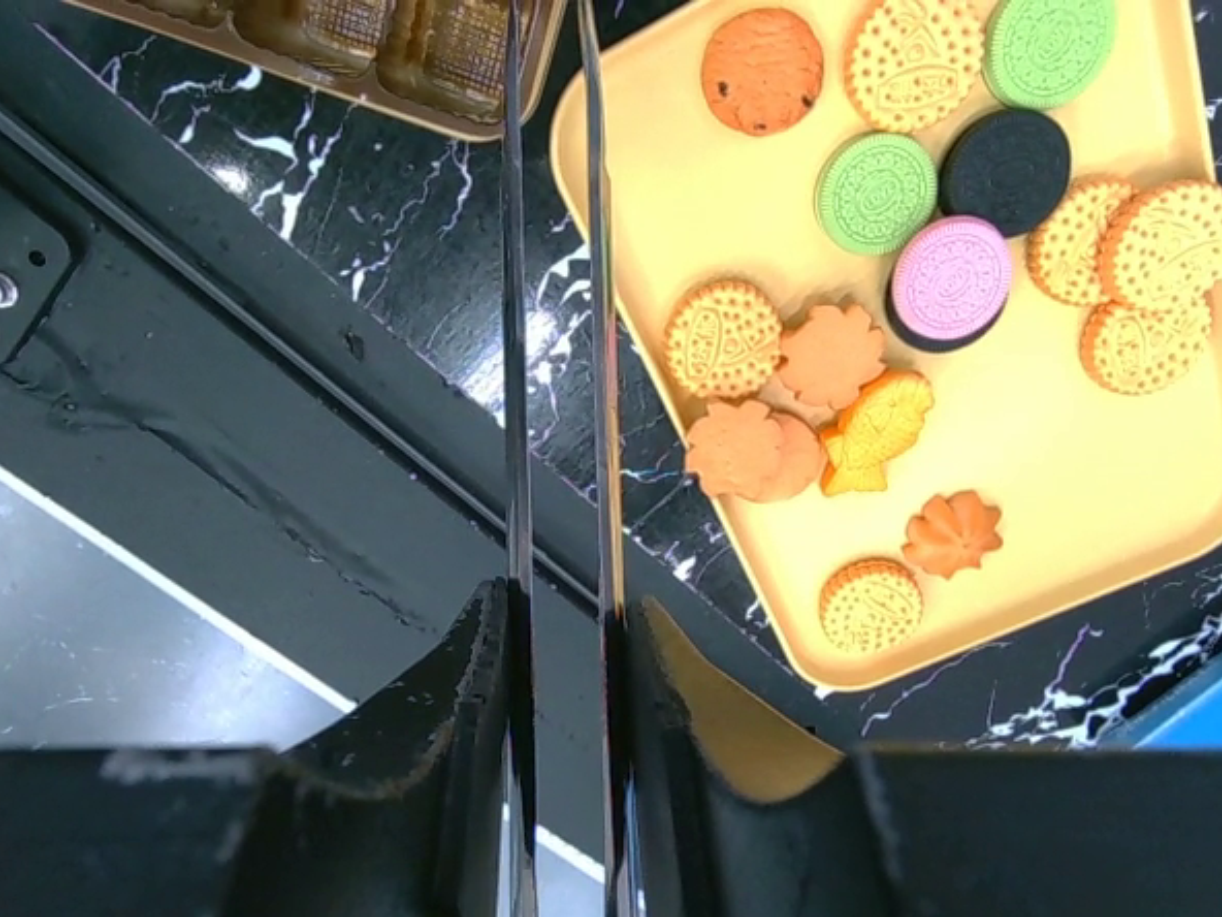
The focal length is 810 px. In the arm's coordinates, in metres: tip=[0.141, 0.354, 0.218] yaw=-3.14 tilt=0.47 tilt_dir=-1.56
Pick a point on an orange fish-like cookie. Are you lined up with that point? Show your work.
Orange fish-like cookie: pixel (878, 428)
Where the gripper would land: (579, 361)
Offset right in the image ≈ 0.124 m
Offset up in the image ≈ -0.024 m
Image right, in the arm's axes = (cos(yaw), sin(yaw)) = (cos(-3.14), sin(-3.14)) = (-1.000, -0.002)
Image up, in the arm's axes = (-sin(yaw), cos(yaw)) = (0.002, -1.000)
Move = offset right · image right + offset up · image up = 0.124 · (-1.000, -0.002) + (-0.024) · (0.002, -1.000) = (-0.124, 0.024) m
Target = tip + move = (0.141, 0.354) + (-0.124, 0.024) = (0.017, 0.378) m
Length of the move = √((-0.124)² + 0.024²) = 0.126 m
Lined up (within 0.02 m)? 0.126 ≥ 0.02, so no
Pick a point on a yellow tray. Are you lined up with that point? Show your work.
Yellow tray: pixel (1113, 486)
Where the gripper would land: (579, 361)
Offset right in the image ≈ 0.243 m
Offset up in the image ≈ -0.058 m
Image right, in the arm's axes = (cos(yaw), sin(yaw)) = (cos(-3.14), sin(-3.14)) = (-1.000, -0.002)
Image up, in the arm's axes = (-sin(yaw), cos(yaw)) = (0.002, -1.000)
Move = offset right · image right + offset up · image up = 0.243 · (-1.000, -0.002) + (-0.058) · (0.002, -1.000) = (-0.243, 0.058) m
Target = tip + move = (0.141, 0.354) + (-0.243, 0.058) = (-0.102, 0.412) m
Length of the move = √((-0.243)² + 0.058²) = 0.250 m
Lined up (within 0.02 m)? 0.250 ≥ 0.02, so no
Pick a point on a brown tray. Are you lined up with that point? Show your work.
Brown tray: pixel (415, 60)
Where the gripper would land: (579, 361)
Offset right in the image ≈ -0.056 m
Offset up in the image ≈ 0.111 m
Image right, in the arm's axes = (cos(yaw), sin(yaw)) = (cos(-3.14), sin(-3.14)) = (-1.000, -0.002)
Image up, in the arm's axes = (-sin(yaw), cos(yaw)) = (0.002, -1.000)
Move = offset right · image right + offset up · image up = -0.056 · (-1.000, -0.002) + 0.111 · (0.002, -1.000) = (0.056, -0.111) m
Target = tip + move = (0.141, 0.354) + (0.056, -0.111) = (0.197, 0.243) m
Length of the move = √(0.056² + (-0.111)²) = 0.124 m
Lined up (within 0.02 m)? 0.124 ≥ 0.02, so no
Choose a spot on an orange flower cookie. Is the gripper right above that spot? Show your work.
Orange flower cookie: pixel (952, 531)
Where the gripper would land: (579, 361)
Offset right in the image ≈ 0.168 m
Offset up in the image ≈ -0.077 m
Image right, in the arm's axes = (cos(yaw), sin(yaw)) = (cos(-3.14), sin(-3.14)) = (-1.000, -0.002)
Image up, in the arm's axes = (-sin(yaw), cos(yaw)) = (0.002, -1.000)
Move = offset right · image right + offset up · image up = 0.168 · (-1.000, -0.002) + (-0.077) · (0.002, -1.000) = (-0.168, 0.077) m
Target = tip + move = (0.141, 0.354) + (-0.168, 0.077) = (-0.027, 0.431) m
Length of the move = √((-0.168)² + 0.077²) = 0.185 m
Lined up (within 0.02 m)? 0.185 ≥ 0.02, so no
